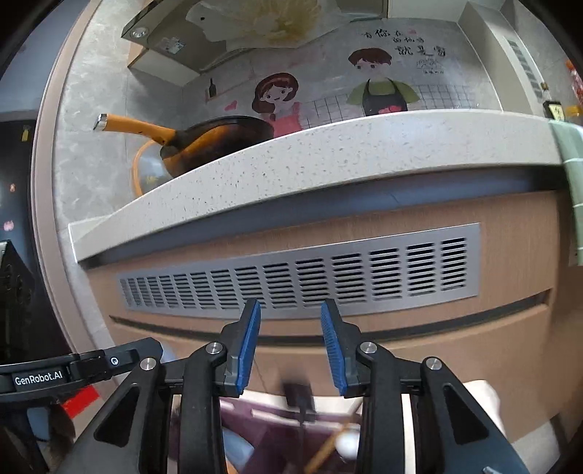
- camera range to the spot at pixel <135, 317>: 36.8 centimetres
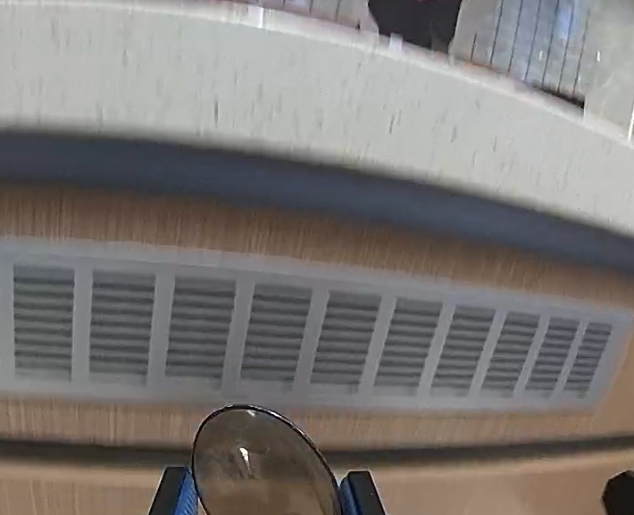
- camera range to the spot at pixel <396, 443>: 31.5 centimetres
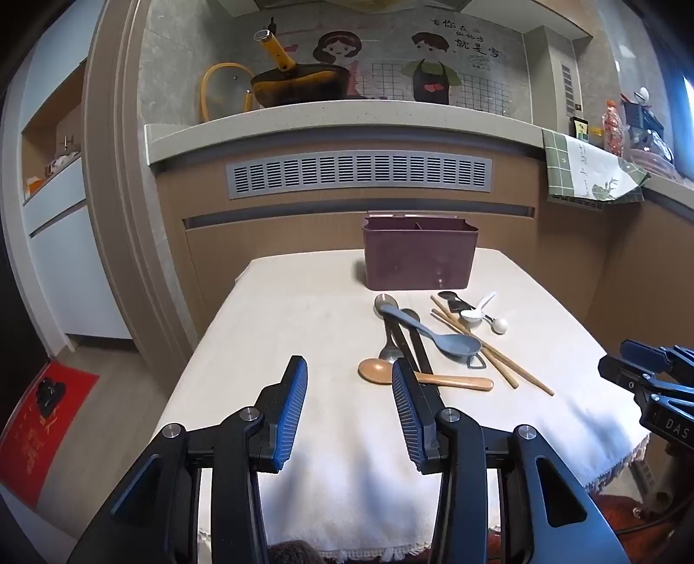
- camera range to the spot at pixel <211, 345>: 32.6 centimetres
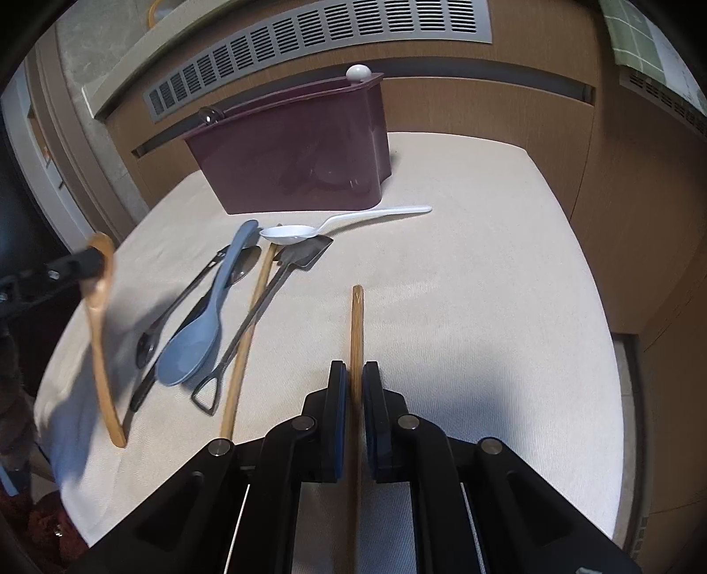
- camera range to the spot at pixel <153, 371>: 15.5 centimetres
